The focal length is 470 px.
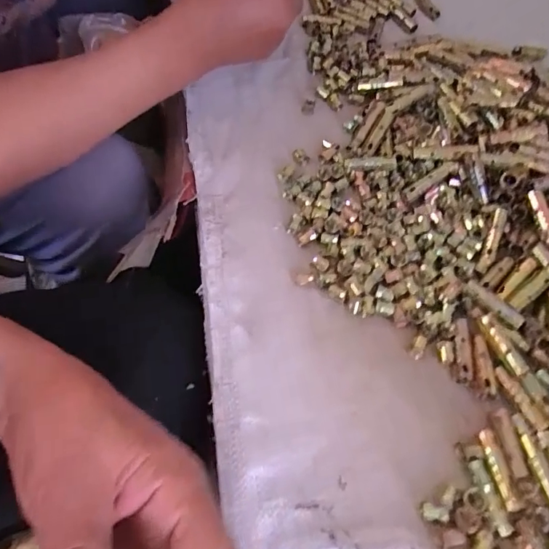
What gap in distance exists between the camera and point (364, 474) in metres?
0.295

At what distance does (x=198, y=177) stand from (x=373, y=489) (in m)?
0.239

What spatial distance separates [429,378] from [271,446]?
112 mm

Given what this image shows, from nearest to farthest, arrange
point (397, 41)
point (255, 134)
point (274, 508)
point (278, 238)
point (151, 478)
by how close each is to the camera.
point (151, 478)
point (274, 508)
point (278, 238)
point (255, 134)
point (397, 41)

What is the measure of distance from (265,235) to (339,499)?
0.170 meters

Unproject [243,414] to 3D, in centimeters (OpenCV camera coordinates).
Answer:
(-1.9, 8.2, 29.5)

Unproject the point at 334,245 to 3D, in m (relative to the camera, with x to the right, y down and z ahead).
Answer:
(0.044, -0.024, 0.350)

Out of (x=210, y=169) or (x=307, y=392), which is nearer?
(x=307, y=392)

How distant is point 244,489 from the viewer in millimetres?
275

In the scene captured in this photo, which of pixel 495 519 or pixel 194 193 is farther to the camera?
pixel 194 193

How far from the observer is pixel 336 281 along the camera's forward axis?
0.338 m

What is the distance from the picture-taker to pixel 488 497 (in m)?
0.287

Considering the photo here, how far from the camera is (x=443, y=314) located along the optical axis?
0.336 metres

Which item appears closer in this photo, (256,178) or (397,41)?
(256,178)

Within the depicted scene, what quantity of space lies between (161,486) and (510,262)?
29.0 centimetres

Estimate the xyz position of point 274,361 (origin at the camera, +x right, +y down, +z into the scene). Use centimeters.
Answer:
(-0.1, 5.4, 31.4)

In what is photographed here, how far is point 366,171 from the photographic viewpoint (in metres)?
0.380

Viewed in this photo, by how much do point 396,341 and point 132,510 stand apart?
20.2 cm

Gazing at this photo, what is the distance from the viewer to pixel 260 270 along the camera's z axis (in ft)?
1.089

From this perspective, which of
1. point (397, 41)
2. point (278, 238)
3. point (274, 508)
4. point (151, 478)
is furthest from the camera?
point (397, 41)

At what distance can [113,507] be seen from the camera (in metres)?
0.188

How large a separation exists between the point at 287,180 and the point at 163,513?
0.834 ft

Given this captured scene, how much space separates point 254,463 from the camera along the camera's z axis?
0.283m
